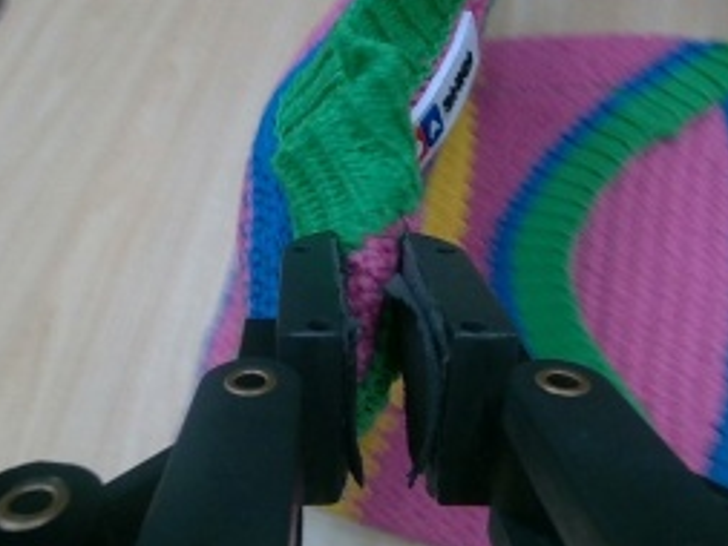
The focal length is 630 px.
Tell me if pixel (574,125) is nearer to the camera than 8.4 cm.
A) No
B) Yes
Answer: A
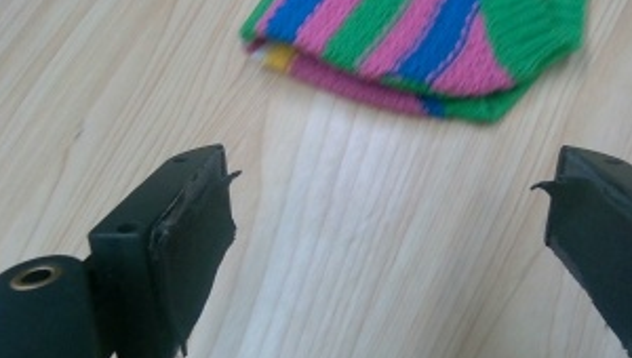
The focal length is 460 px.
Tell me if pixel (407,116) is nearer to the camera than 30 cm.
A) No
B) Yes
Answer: B
